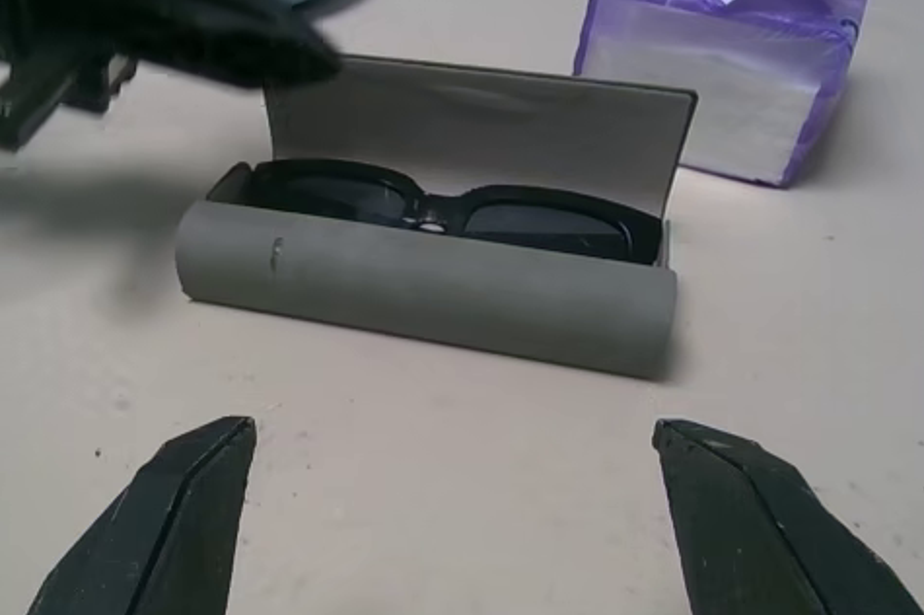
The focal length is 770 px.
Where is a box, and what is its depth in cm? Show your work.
Pixel: (726, 45)
Opposite edges: (585, 11), (846, 74)
Apparent size = √((846 - 585)² + (74 - 11)²) = 268 px
True size ≈ 9.8 cm
Distance = focal length × true size / apparent size = 770 × 9.8 / 268 = 28.2 cm
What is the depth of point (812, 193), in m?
0.300
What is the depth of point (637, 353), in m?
0.220
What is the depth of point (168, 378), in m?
0.219
